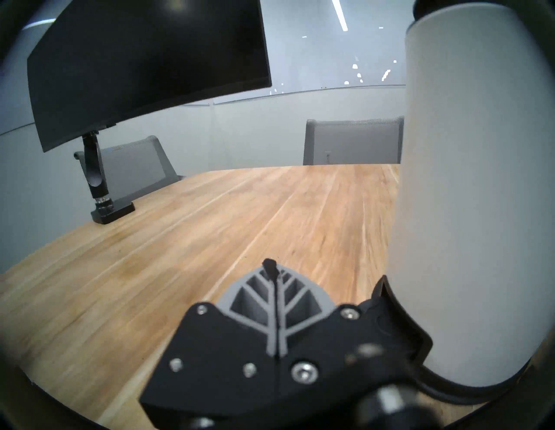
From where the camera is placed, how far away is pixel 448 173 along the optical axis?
85mm

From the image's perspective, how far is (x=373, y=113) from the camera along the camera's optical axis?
87.51 inches

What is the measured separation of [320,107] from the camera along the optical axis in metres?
2.40

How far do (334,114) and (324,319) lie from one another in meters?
2.67

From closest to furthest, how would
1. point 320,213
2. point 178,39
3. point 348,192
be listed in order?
point 178,39 < point 320,213 < point 348,192

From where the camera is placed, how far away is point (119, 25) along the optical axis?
283 mm

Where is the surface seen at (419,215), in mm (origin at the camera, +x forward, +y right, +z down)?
(107, 78, 2)

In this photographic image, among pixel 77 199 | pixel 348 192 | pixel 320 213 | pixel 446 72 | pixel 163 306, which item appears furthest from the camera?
pixel 77 199

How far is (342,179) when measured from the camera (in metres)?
0.62

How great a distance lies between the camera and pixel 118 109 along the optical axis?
377mm

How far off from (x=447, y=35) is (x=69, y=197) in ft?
6.68

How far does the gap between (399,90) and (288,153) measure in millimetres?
1441

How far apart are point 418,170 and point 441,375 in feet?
0.40

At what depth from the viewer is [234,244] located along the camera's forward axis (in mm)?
338

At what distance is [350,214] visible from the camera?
39.8 cm

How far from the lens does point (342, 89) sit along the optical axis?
224.1 cm

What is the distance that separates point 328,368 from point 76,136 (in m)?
0.70

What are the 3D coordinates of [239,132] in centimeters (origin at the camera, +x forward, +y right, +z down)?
(275.0, -46.4, -103.8)

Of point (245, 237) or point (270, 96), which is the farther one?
point (270, 96)

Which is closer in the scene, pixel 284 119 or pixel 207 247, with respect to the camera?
pixel 207 247

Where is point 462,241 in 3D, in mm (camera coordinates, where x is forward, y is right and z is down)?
(82, 84, 14)

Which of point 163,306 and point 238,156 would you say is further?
point 238,156

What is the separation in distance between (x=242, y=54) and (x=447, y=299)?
1.148 feet
